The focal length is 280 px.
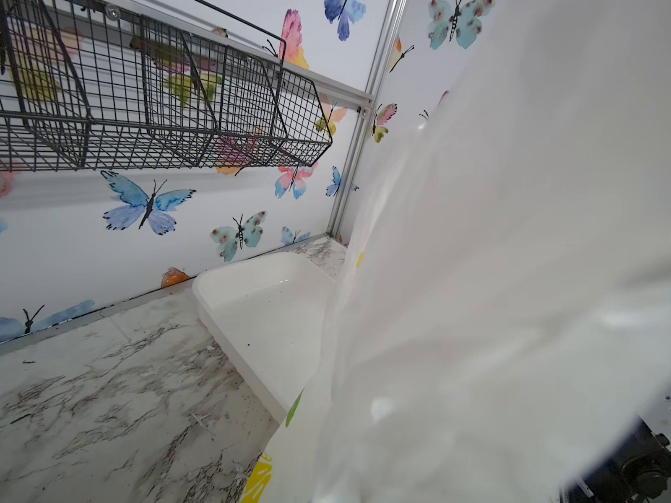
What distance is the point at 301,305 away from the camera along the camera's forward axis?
1.998 ft

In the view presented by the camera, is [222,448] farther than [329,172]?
No

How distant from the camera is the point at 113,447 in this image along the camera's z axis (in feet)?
1.080

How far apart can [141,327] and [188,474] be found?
23.2 cm

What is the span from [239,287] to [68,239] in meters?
0.251

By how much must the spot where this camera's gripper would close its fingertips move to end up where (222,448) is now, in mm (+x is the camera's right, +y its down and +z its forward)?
(-145, 177, 260)

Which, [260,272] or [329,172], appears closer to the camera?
[260,272]

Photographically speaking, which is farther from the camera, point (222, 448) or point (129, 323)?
point (129, 323)

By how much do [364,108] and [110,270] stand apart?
0.690m

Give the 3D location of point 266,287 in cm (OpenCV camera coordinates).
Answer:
(-14.7, 7.5, 62.4)

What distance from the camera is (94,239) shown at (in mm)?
442

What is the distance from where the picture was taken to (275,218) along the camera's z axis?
0.749 metres

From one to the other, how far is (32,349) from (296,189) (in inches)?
21.61

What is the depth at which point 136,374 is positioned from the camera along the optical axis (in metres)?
0.402

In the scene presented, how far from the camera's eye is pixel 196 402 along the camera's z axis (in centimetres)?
39.3

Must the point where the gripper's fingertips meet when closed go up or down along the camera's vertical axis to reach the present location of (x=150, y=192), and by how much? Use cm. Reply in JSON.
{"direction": "up", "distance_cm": 14.1}

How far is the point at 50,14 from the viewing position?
305 mm

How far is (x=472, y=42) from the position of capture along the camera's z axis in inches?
26.05

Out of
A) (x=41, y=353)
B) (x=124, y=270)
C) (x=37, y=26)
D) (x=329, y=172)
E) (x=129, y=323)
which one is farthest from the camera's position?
(x=329, y=172)

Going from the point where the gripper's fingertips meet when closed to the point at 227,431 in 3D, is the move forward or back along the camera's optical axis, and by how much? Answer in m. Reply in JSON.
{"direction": "forward", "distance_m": 0.277}

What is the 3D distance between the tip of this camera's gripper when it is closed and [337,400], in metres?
0.007

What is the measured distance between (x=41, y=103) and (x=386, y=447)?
1.529 feet

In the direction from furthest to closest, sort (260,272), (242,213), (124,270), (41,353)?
(242,213)
(260,272)
(124,270)
(41,353)

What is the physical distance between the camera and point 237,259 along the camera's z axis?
27.64 inches

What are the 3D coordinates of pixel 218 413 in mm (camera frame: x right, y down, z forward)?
(-157, 205, 388)

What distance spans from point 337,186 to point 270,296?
449 millimetres

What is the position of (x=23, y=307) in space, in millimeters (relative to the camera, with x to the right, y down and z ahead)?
(-425, 71, 409)
